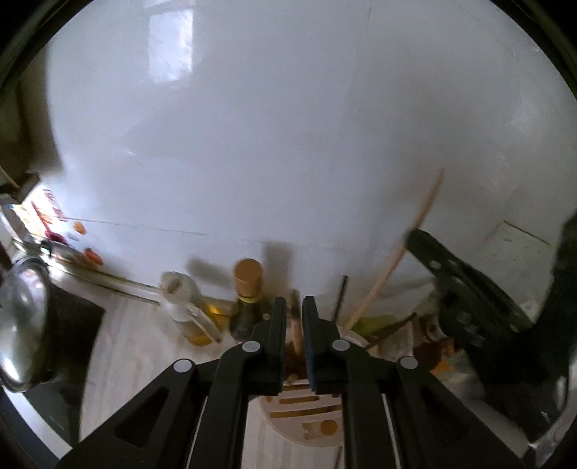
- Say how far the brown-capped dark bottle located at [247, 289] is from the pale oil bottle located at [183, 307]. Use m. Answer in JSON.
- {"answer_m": 0.109}
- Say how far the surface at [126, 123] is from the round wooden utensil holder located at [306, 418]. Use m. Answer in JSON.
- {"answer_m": 0.337}
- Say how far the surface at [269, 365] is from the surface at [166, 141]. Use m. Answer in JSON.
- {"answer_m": 0.201}
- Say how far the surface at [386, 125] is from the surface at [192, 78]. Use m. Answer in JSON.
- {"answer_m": 0.162}
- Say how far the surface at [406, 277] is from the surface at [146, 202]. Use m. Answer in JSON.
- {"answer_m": 0.377}
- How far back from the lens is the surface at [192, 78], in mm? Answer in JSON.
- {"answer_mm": 126}
